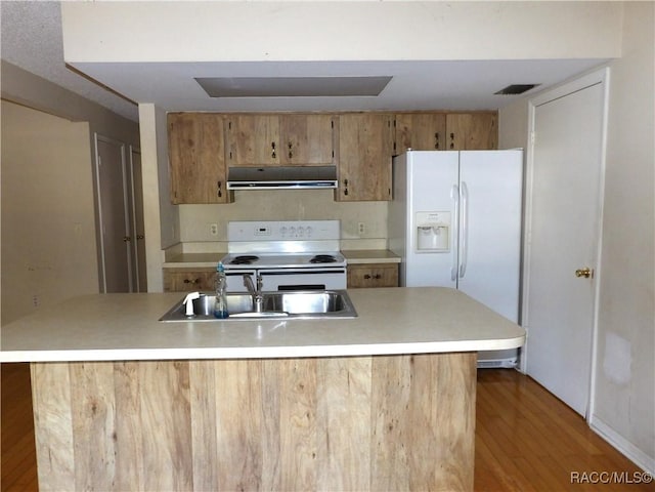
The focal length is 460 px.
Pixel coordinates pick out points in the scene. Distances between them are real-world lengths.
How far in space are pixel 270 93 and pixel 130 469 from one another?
2.52 meters

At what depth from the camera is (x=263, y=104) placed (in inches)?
145

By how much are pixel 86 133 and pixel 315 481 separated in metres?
3.74

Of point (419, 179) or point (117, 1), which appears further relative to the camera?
point (419, 179)

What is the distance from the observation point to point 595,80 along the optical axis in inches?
107

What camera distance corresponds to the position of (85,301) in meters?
2.35

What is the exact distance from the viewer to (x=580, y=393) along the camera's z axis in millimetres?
2920

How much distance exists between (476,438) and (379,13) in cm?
241

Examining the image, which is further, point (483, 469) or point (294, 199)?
point (294, 199)

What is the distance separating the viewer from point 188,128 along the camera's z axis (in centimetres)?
398

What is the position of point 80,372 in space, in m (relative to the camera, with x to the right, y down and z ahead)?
(-0.95, 0.49, 1.77)

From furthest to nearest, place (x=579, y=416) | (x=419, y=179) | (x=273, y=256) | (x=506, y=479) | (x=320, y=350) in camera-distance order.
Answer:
1. (x=273, y=256)
2. (x=419, y=179)
3. (x=579, y=416)
4. (x=506, y=479)
5. (x=320, y=350)

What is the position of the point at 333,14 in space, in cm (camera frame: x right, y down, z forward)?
(3, -120, 239)

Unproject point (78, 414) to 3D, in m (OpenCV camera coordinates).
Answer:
(-0.97, 0.65, 1.79)

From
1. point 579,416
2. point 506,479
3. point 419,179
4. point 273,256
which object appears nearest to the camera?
point 506,479

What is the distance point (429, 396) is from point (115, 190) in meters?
4.14

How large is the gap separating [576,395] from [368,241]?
2.19m

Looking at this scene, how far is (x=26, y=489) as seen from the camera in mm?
2193

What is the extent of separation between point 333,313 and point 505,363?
91.6 inches

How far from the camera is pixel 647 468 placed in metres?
2.31

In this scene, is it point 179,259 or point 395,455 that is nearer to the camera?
point 395,455

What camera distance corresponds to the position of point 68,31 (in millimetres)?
2330

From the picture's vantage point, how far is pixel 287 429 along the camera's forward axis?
1831mm
